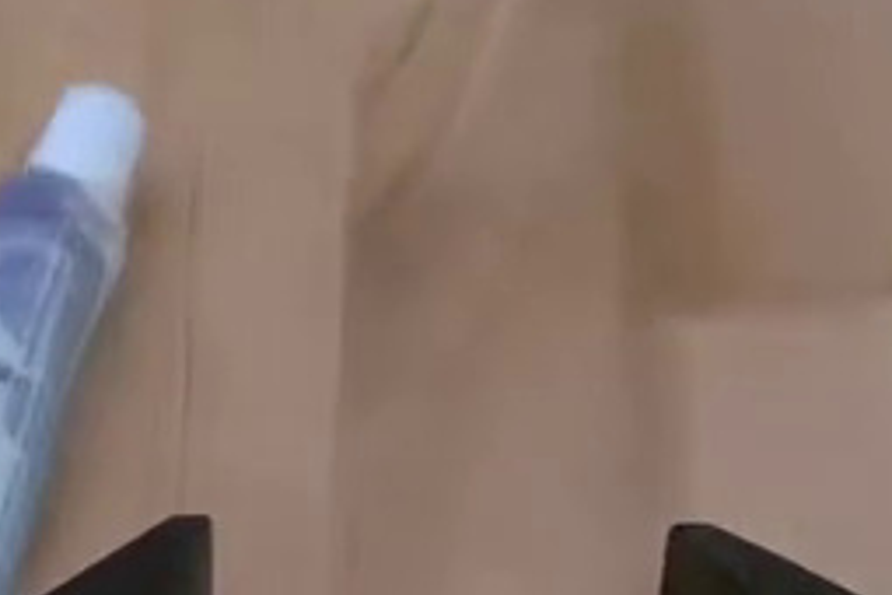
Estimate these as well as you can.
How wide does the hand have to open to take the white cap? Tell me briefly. 1.6 cm wide.
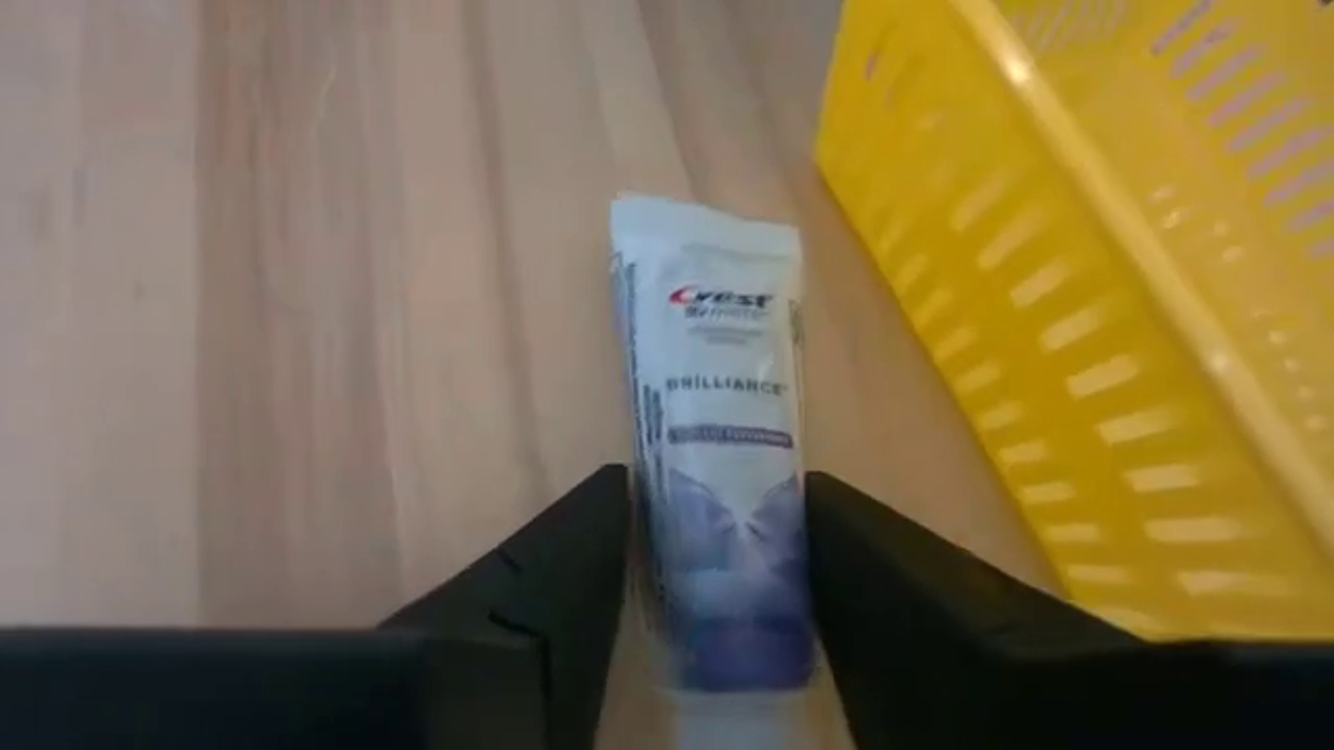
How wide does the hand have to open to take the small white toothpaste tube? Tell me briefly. 2.3 cm wide.
